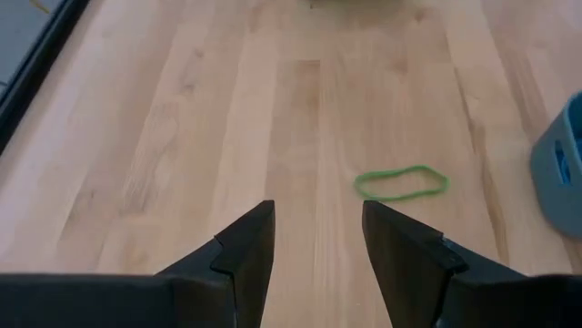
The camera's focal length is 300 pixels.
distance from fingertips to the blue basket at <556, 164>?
0.206 m

